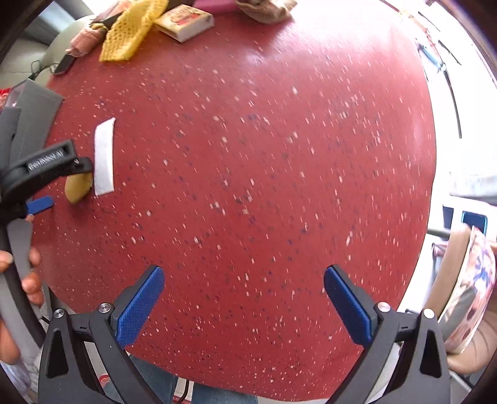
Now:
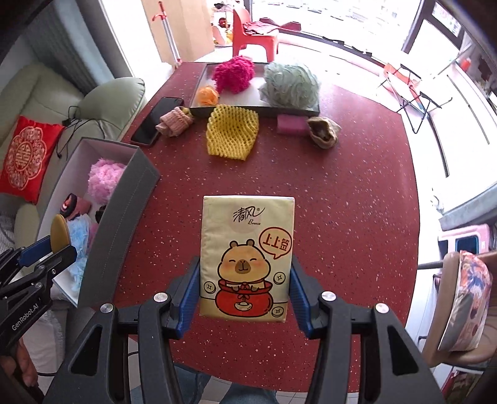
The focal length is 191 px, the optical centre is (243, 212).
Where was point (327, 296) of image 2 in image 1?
on the gripper
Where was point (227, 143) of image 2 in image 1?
[125, 43]
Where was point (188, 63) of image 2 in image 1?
out of view
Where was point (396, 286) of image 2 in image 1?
[384, 261]
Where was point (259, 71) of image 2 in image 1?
out of view
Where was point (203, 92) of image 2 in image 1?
[120, 3]
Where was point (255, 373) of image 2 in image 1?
hidden
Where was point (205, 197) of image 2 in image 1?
moved
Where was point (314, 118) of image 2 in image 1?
out of view
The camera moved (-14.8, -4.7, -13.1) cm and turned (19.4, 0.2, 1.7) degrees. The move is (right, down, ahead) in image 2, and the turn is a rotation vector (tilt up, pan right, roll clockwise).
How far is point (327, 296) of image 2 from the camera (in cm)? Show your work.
Same point in image 1: it moves with the camera, so can't triangulate
Depth ≈ 7.6 cm
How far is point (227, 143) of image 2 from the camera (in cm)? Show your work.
Same point in image 1: (125, 43)
Lens distortion: too large to triangulate
Depth ≈ 35.1 cm
